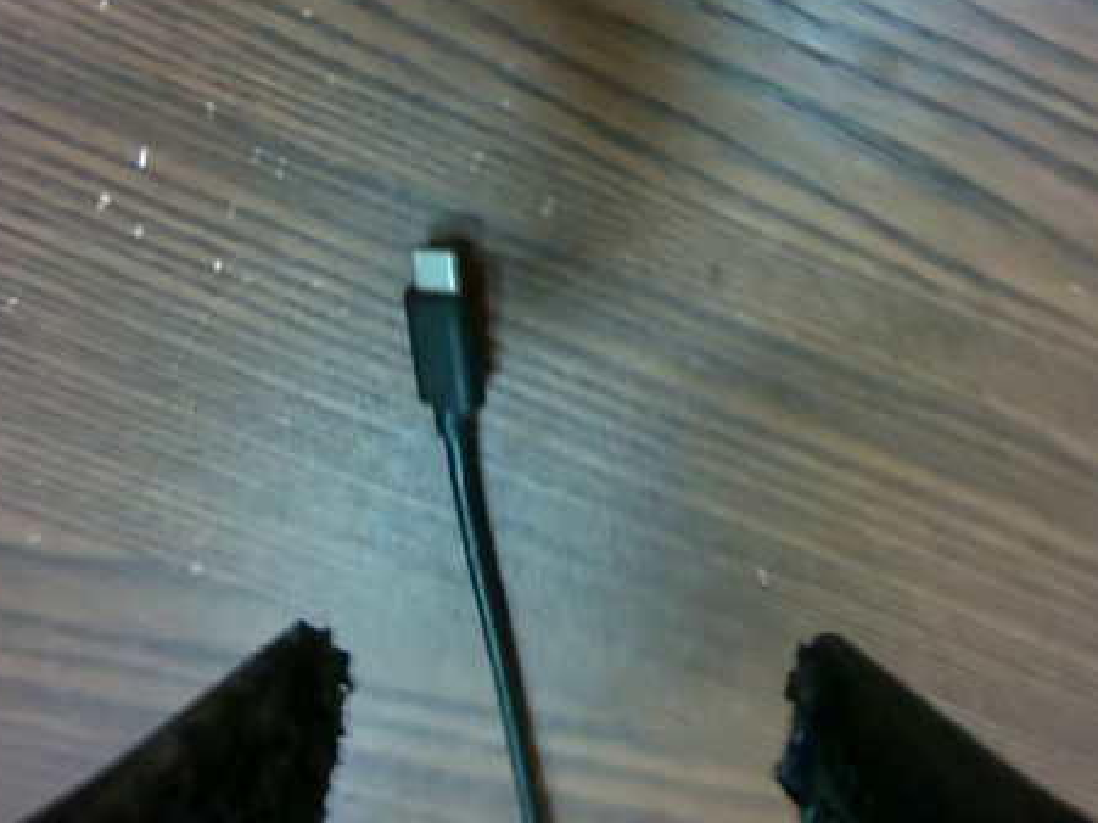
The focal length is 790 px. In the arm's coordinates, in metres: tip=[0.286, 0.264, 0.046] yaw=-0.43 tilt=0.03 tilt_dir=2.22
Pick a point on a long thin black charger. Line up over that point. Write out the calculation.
Long thin black charger: pixel (444, 303)
Spot straight below the gripper: (588, 460)
Error right in the picture ≈ -0.023 m
Error up in the picture ≈ 0.031 m
Picture right, in the arm's axes = (cos(yaw), sin(yaw)) = (cos(-0.43), sin(-0.43)) = (0.909, -0.417)
Picture up, in the arm's axes = (-sin(yaw), cos(yaw)) = (0.417, 0.909)
Move = error right × picture right + error up × picture up = -0.023 × (0.909, -0.417) + 0.031 × (0.417, 0.909) = (-0.008, 0.038) m
Goal = tip + move = (0.286, 0.264) + (-0.008, 0.038) = (0.278, 0.302) m
Distance to move = √((-0.008)² + 0.038²) = 0.039 m
Already lined up (within 0.02 m)? 0.039 ≥ 0.02, so no
